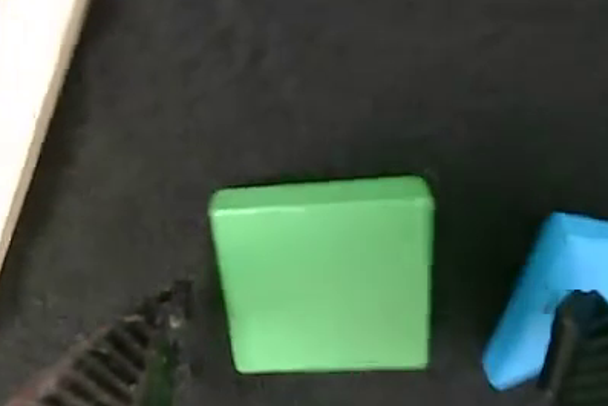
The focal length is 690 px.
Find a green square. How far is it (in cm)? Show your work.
Position in the image: (325, 262)
Endpoints: (221, 277), (429, 272)
Size in the image = √((429 − 221)² + (277 − 272)²) = 208 px
Physical size ≈ 3.6 cm
Depth = focal length × physical size / size in the image = 690 × 3.6 / 208 = 11.9 cm
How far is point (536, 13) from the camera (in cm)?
10.6
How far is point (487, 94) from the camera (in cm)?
11.2
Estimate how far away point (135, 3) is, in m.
0.11
